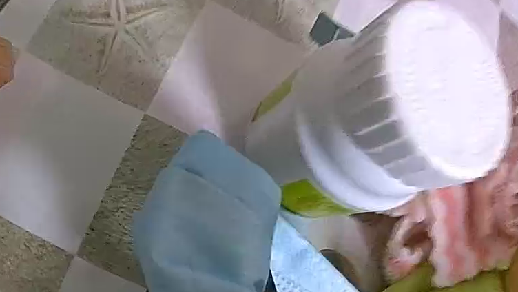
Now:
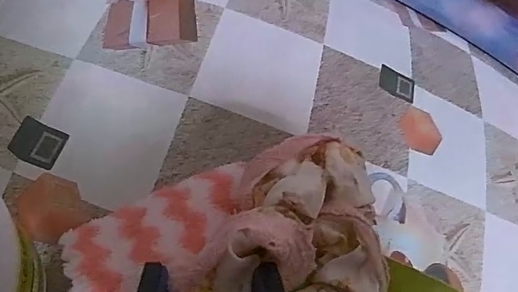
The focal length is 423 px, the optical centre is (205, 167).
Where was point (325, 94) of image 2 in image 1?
[502, 47]
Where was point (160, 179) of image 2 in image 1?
hidden
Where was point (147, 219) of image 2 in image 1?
hidden
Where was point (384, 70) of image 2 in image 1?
out of view
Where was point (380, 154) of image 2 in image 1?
out of view
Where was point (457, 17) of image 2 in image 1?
out of view
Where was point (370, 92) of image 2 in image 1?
out of view
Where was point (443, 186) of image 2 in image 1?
out of view
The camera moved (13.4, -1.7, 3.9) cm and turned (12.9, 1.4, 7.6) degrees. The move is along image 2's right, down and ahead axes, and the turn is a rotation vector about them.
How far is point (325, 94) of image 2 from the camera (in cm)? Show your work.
Match in image 1: (502, 47)
Lens distortion: too large to triangulate
Depth by eye ≈ 22.4 cm
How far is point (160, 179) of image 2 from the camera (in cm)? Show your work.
Match in image 1: hidden, so can't triangulate
Depth by eye ≈ 18.7 cm
